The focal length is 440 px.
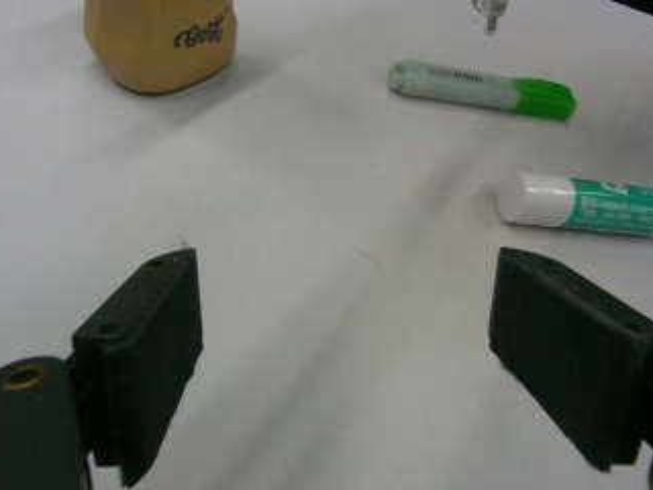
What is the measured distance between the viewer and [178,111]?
242 millimetres

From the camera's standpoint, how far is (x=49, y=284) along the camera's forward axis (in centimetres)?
16.8

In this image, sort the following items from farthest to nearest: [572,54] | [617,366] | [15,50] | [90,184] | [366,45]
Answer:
[572,54] > [366,45] > [15,50] > [90,184] > [617,366]

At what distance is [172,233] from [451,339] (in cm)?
12.7

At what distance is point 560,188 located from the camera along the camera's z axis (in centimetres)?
21.3

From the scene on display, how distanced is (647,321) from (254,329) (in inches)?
5.08

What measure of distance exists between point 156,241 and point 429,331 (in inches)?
4.80

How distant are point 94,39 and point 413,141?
18.2cm

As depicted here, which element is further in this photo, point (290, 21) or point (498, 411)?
point (290, 21)

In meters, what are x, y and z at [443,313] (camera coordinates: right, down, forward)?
(0.050, 0.029, 0.191)

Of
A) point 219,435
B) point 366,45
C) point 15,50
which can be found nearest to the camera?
point 219,435

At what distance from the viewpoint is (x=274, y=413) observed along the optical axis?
154 millimetres

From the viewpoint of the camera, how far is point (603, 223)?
0.221 meters

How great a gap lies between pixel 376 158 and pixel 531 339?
0.554 ft

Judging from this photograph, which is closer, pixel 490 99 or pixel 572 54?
pixel 490 99

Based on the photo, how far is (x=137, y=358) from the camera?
0.066 metres

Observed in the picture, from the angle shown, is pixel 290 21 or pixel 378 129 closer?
pixel 378 129

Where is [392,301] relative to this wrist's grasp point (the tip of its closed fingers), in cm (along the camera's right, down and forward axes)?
(2.2, 1.7, 7.7)

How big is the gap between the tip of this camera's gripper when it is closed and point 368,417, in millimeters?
72

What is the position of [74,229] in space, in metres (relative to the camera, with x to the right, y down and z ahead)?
(-0.108, -0.007, 0.185)

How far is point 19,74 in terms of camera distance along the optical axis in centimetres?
23.9

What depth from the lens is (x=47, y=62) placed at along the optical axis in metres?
0.250

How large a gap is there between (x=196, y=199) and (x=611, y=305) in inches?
6.78

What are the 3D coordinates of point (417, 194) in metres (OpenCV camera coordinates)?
(0.047, -0.026, 0.232)

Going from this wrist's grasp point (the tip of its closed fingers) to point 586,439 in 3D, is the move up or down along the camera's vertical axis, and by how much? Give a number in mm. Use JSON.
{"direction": "down", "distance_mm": 27}

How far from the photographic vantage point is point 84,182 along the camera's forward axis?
0.201m

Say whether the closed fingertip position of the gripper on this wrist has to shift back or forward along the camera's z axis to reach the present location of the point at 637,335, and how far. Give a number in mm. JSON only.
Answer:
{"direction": "back", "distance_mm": 44}
